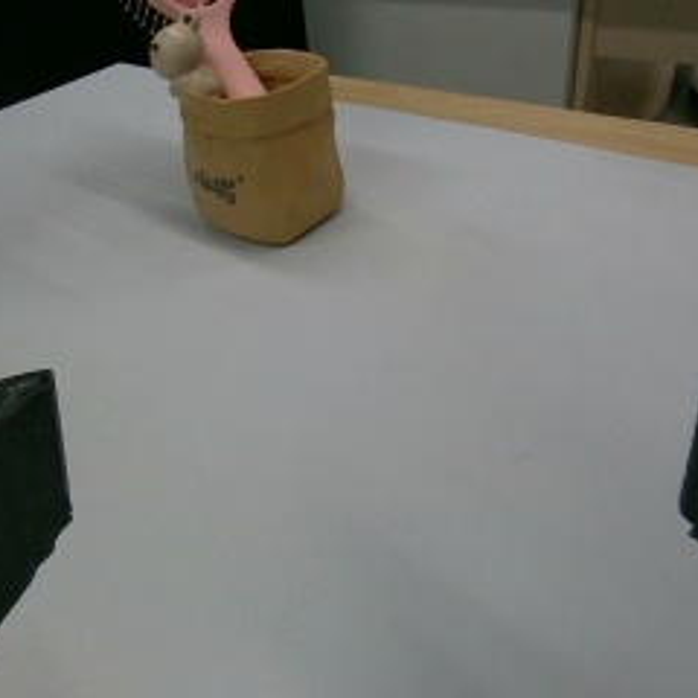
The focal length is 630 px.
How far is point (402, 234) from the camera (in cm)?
31.8
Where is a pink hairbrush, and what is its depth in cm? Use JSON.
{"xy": [242, 85], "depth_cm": 29.7}
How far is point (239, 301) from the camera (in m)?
0.292
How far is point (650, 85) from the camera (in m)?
1.652
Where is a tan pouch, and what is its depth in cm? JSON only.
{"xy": [263, 167], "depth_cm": 29.6}
